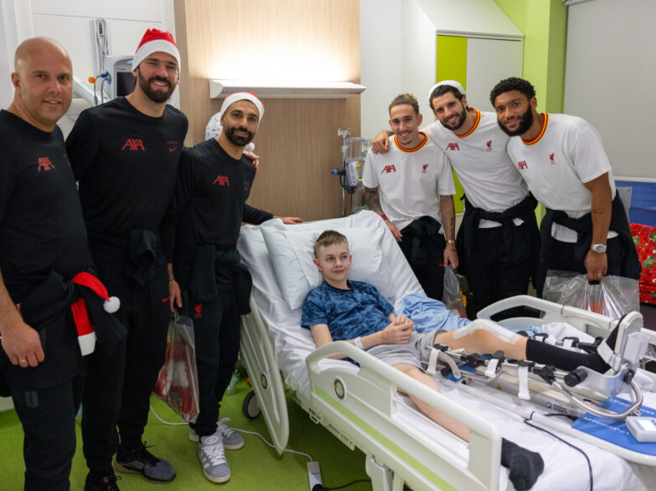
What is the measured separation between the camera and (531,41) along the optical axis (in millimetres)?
4704

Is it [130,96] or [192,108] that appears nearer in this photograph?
[130,96]

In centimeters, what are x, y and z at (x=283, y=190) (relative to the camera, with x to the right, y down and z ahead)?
(-29, -36, 367)

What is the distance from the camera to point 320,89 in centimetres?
344

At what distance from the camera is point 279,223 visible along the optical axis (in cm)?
298

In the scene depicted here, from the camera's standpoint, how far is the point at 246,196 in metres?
2.61

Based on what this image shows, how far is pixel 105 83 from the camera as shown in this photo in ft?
10.2

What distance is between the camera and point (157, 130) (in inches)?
85.7

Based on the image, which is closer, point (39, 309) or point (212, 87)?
point (39, 309)

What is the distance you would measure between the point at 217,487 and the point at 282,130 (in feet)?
7.05

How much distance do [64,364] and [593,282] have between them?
2347 millimetres

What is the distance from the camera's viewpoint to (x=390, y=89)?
4.54 metres

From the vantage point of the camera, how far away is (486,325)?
2232mm

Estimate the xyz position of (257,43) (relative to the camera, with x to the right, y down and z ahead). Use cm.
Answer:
(-43, -124, 344)

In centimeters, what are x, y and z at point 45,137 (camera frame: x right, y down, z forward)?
(-90, -34, 176)

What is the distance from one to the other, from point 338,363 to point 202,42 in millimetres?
2087

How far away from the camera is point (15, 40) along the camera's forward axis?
315cm

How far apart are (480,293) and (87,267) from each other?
2115 mm

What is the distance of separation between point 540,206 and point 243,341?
10.3 feet

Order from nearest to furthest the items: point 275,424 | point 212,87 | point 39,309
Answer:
point 39,309 → point 275,424 → point 212,87

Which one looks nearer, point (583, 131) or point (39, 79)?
point (39, 79)

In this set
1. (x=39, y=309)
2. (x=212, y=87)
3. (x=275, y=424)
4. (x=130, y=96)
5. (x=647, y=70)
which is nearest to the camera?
(x=39, y=309)

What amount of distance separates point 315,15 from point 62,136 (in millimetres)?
2200
